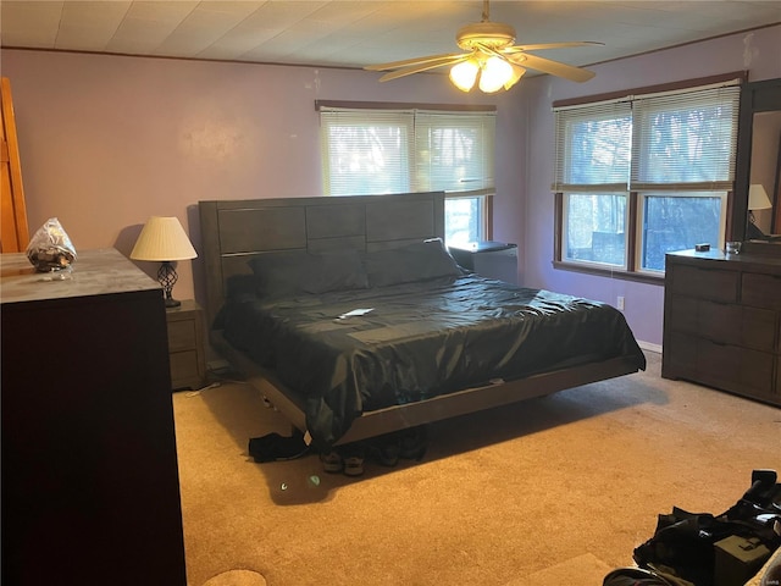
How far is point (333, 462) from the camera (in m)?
3.191
